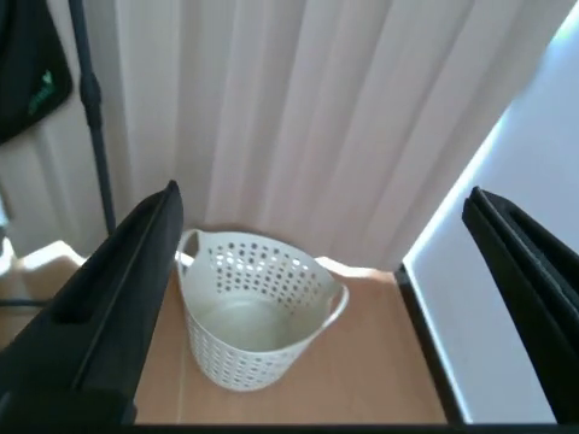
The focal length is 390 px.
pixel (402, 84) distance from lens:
39.7in
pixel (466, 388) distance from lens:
43.9in
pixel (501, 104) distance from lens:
42.5in
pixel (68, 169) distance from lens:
41.7in
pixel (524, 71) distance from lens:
39.6in
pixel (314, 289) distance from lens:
47.5in
